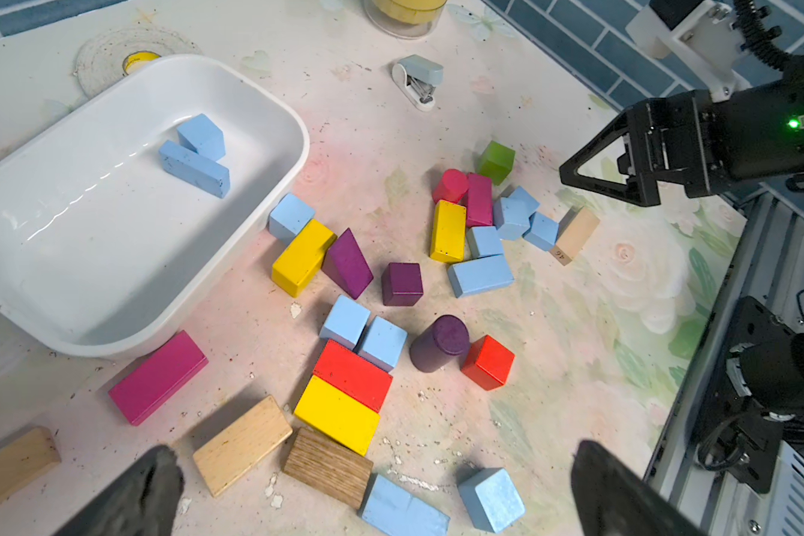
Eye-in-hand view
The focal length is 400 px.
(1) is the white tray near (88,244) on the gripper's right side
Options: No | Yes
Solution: No
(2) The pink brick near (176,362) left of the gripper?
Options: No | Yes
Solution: Yes
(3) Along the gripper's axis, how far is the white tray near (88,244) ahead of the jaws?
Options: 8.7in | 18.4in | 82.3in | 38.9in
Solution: 8.7in
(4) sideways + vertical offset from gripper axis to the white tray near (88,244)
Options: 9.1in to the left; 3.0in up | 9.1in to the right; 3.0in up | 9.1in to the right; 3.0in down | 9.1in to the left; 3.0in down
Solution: 9.1in to the left; 3.0in down
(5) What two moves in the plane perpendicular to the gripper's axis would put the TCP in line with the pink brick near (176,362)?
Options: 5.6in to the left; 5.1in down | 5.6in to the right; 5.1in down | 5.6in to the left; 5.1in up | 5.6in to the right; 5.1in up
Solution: 5.6in to the left; 5.1in down
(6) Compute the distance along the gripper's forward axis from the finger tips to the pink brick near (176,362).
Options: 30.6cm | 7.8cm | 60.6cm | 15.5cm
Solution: 15.5cm
